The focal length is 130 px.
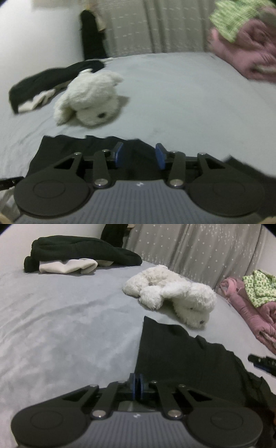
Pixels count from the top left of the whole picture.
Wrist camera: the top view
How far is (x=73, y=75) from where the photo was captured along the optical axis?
2.258 ft

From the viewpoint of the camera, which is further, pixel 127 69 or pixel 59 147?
pixel 127 69

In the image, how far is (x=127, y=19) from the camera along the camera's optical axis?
169.9 centimetres

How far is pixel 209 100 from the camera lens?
0.316 metres

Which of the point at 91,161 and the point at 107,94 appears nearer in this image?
the point at 91,161

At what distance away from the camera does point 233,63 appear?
1.618 feet

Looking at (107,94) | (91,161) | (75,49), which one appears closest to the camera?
(91,161)

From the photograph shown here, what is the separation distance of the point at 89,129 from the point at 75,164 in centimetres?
23.6

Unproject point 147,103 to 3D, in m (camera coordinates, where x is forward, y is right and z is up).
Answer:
(0.354, 0.023, 0.029)

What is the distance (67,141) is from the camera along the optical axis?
259 mm

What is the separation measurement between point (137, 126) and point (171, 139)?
0.081 metres

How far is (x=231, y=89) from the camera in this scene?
13.75 inches

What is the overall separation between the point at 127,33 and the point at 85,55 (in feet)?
2.702

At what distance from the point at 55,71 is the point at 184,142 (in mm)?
758

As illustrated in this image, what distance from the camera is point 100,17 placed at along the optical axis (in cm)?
174.0

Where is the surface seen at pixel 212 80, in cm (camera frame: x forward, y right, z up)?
(42.2, 28.1, 12.9)

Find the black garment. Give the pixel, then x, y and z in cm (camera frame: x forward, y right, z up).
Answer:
[86, 148], at (23.7, -10.6, -6.9)

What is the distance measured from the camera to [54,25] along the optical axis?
4.157ft
